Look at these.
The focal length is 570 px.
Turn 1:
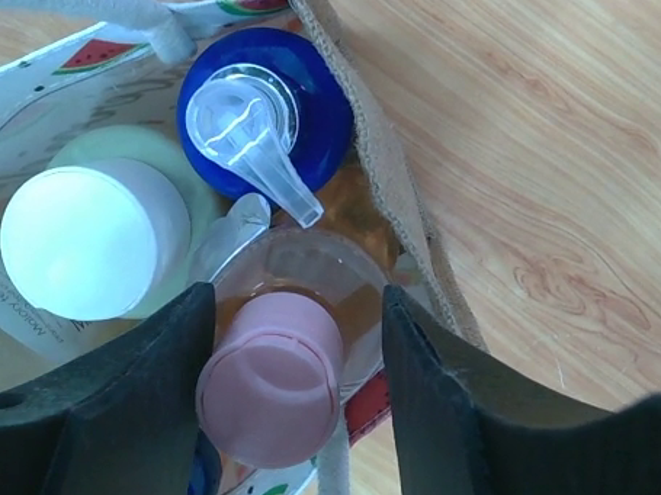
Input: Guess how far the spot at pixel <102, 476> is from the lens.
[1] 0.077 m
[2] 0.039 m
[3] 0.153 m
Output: [1]
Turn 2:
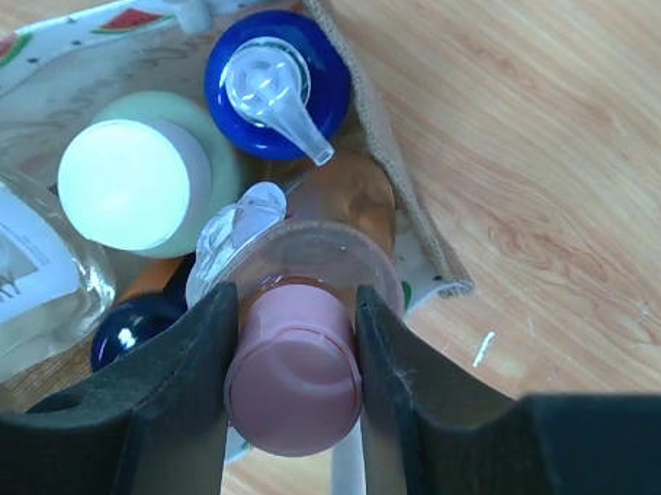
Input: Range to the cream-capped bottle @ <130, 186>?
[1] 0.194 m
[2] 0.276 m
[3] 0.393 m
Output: [1]
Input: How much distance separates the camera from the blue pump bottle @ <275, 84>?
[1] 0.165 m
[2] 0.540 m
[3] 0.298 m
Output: [1]
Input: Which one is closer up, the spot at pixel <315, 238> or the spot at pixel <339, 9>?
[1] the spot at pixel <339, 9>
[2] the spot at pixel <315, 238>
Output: [2]
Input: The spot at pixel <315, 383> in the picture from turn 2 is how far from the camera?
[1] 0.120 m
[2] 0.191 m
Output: [1]
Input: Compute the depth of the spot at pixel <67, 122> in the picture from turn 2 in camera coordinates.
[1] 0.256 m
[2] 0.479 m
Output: [1]
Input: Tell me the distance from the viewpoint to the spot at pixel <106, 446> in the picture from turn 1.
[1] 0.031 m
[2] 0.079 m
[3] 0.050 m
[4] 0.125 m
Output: [2]
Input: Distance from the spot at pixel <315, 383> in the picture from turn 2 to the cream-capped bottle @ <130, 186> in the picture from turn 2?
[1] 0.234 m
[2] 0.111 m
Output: [2]
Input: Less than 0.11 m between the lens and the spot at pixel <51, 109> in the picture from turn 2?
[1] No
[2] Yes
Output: [1]
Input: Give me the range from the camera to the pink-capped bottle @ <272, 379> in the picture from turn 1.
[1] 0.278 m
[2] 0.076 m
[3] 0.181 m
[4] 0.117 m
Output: [4]
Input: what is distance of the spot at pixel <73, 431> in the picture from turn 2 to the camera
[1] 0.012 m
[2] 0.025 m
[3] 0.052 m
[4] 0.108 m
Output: [3]
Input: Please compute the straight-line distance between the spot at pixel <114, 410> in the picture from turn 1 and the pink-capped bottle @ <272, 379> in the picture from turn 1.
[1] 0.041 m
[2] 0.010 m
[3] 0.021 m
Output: [1]
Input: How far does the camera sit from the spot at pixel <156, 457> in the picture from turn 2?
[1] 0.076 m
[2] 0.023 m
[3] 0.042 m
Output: [1]
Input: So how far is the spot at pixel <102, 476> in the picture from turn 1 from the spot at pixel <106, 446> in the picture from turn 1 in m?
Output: 0.004 m.
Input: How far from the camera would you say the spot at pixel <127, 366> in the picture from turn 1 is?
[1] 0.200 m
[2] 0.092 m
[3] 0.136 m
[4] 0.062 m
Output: [2]
